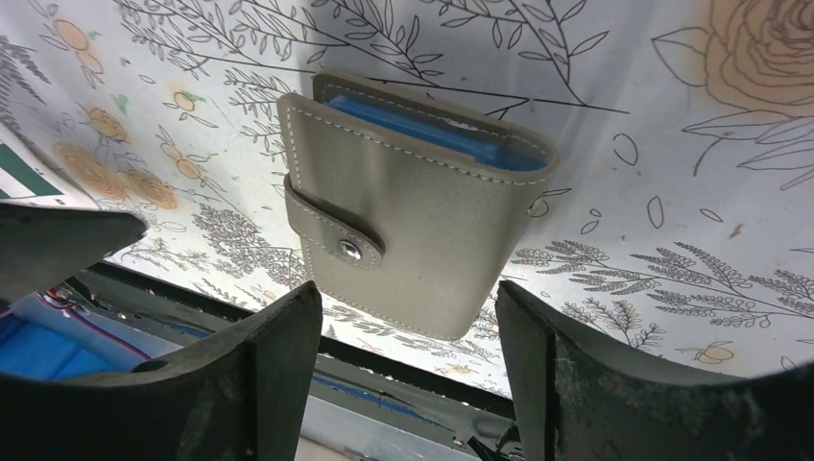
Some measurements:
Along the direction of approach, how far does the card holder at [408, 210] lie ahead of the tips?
0.6 cm
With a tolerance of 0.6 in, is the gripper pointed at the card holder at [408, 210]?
Nope
